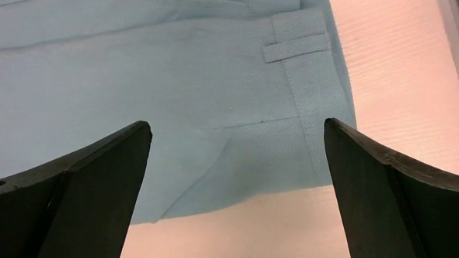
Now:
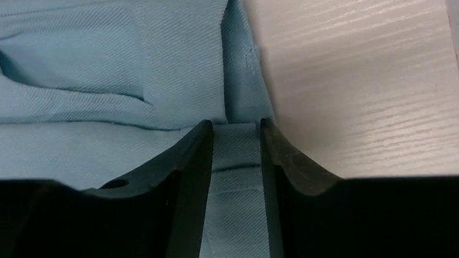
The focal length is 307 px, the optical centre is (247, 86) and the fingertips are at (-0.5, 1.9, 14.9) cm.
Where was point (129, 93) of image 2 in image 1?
out of view
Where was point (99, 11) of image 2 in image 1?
out of view
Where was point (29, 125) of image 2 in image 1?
[160, 24]
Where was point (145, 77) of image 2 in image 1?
out of view
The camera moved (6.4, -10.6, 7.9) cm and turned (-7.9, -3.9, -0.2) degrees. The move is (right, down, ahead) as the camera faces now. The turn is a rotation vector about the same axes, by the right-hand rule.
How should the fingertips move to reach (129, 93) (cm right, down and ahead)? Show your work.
In image 1: out of view, so can't triangulate
Estimated depth: about 16.0 cm
Right of the camera = (x - centre x) * depth / focal length = (129 - 247) * 16.0 / 307 = -6.1 cm
Down from the camera = (y - centre y) * depth / focal length = (93 - 86) * 16.0 / 307 = 0.4 cm
Offset = (right, down, depth) - fingertips = (-6.1, 0.4, 16.0) - (-0.5, 1.9, 14.9) = (-5.6, -1.5, 1.1) cm
Would closing now pinch that exact spot? no
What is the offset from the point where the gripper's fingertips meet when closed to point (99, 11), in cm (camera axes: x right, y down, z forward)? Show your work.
In image 1: out of view, so can't triangulate
Estimated depth: about 14.8 cm
Right of the camera = (x - centre x) * depth / focal length = (99 - 247) * 14.8 / 307 = -7.1 cm
Down from the camera = (y - centre y) * depth / focal length = (11 - 86) * 14.8 / 307 = -3.6 cm
Offset = (right, down, depth) - fingertips = (-7.1, -3.6, 14.8) - (-0.5, 1.9, 14.9) = (-6.6, -5.5, -0.1) cm
Would closing now pinch that exact spot? no
